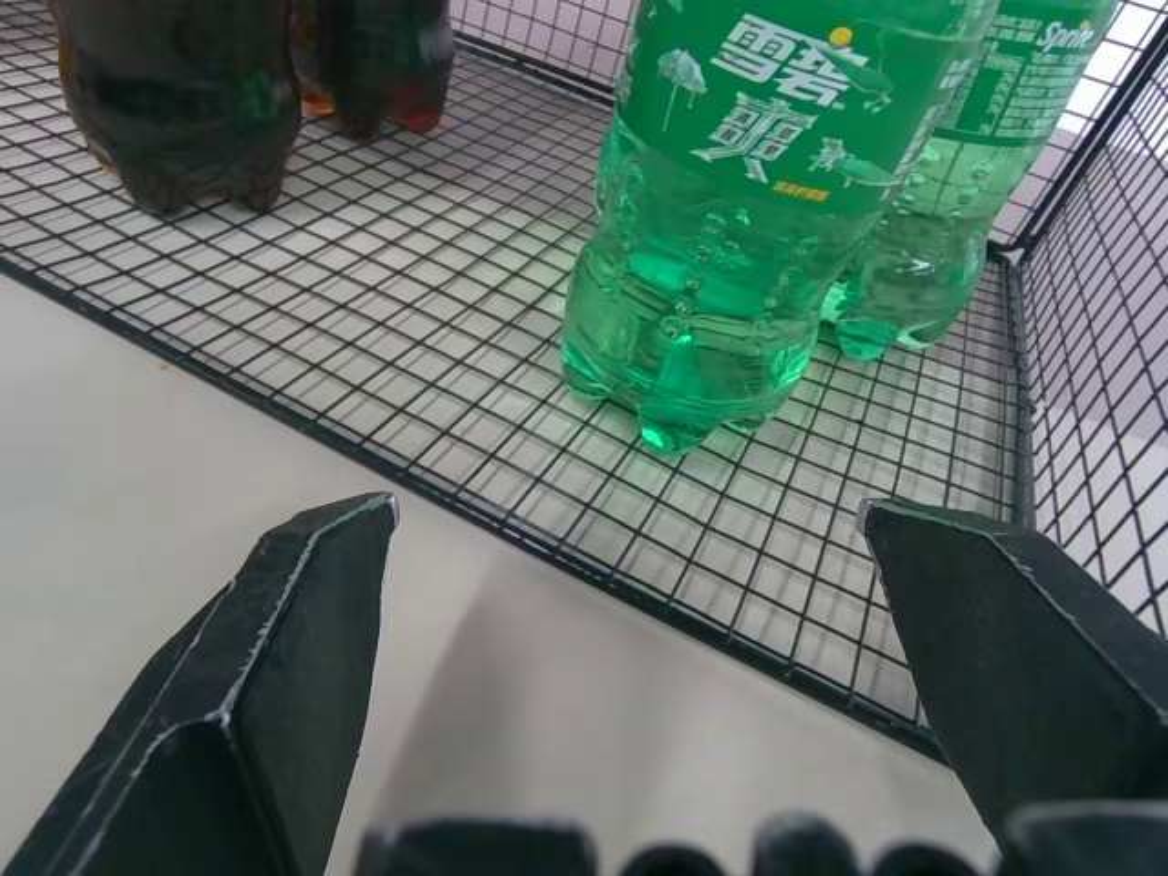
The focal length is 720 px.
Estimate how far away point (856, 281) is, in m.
0.23
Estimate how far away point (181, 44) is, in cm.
18.2
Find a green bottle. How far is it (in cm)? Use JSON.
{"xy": [767, 203], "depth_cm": 13.7}
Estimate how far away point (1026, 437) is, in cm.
22.5
